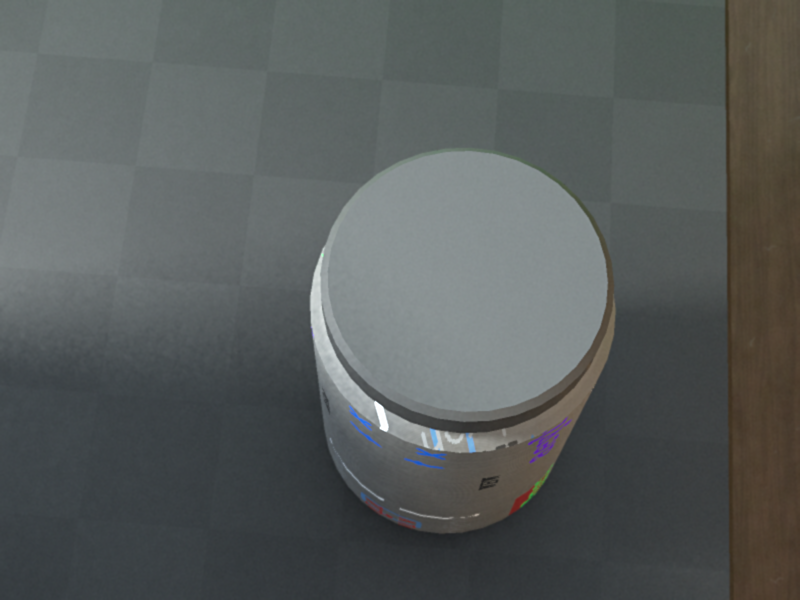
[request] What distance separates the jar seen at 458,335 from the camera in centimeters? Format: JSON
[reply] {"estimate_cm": 34.4}
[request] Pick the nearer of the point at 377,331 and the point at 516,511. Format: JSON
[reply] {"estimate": "point at 377,331"}
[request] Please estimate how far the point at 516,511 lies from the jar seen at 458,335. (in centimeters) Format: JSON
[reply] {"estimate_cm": 13.8}
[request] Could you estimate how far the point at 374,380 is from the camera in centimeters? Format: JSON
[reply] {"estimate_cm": 34.1}
